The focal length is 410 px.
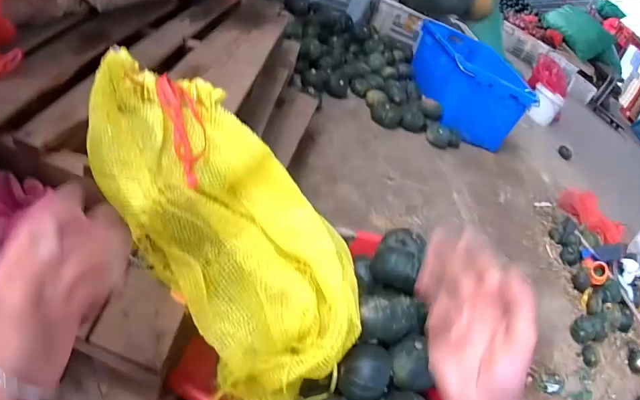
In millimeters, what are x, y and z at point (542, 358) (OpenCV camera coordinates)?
(643, 440, 983)

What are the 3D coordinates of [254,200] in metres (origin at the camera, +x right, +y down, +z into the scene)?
(-0.082, 0.001, 0.517)

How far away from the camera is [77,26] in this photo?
0.667 meters

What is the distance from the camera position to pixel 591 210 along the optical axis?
151.2cm

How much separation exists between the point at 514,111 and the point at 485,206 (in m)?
0.561

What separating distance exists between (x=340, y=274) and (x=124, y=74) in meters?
0.379

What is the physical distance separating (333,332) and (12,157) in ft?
1.543

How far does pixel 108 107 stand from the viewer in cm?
45.3

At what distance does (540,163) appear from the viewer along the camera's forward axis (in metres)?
1.878

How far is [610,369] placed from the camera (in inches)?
40.19

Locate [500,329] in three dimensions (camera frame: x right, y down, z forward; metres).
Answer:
(0.134, 0.093, 0.271)

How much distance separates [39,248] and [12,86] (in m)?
0.456

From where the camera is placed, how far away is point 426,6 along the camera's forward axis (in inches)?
17.76

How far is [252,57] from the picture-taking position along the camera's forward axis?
0.807 m

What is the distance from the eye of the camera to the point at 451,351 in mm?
281

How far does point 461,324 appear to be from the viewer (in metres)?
0.287

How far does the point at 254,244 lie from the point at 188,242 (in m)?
0.080
